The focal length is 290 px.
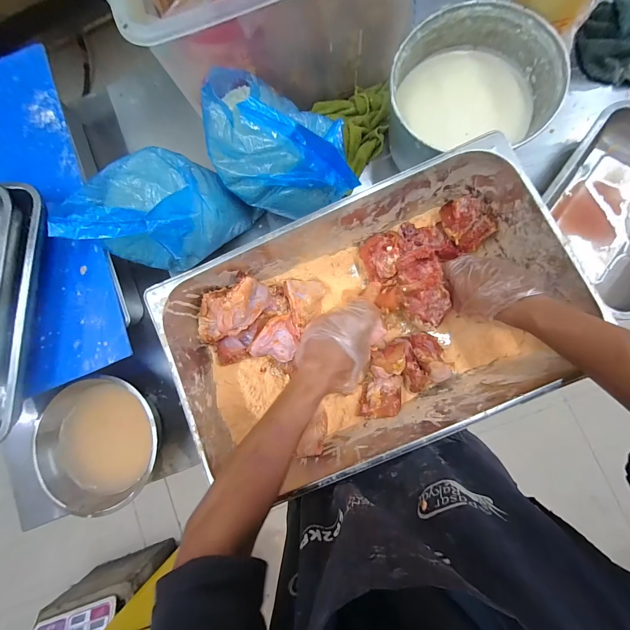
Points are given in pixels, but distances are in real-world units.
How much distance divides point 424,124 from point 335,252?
26.4 cm

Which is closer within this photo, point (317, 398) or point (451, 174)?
point (317, 398)

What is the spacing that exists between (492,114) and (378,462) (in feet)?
1.831

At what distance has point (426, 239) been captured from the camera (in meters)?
0.493

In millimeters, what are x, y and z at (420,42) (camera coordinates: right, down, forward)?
(157, -408, 435)

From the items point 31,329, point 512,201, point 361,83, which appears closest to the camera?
point 512,201

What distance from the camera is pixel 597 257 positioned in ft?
1.585

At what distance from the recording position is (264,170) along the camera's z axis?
43.2cm

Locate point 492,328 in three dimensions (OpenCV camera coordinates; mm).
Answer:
(294, 23, 481)

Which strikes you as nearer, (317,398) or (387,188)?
(317,398)

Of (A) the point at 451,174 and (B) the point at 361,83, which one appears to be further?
(B) the point at 361,83

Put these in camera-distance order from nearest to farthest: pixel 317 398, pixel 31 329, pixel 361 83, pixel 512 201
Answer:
pixel 317 398, pixel 512 201, pixel 31 329, pixel 361 83

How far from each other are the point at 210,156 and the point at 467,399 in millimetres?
493

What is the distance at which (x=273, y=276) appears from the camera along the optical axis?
49.5cm

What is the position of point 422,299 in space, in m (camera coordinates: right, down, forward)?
(0.167, -0.025, 0.451)

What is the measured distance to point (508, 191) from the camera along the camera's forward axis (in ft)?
1.289

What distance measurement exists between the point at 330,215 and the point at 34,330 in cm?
48.3

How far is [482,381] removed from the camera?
427mm

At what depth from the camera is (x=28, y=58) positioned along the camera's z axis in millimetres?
525

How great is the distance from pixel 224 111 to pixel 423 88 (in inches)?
13.30

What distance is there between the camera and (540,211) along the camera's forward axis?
36.3 cm

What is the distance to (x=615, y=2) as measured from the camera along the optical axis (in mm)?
456

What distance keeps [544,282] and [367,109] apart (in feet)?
1.345
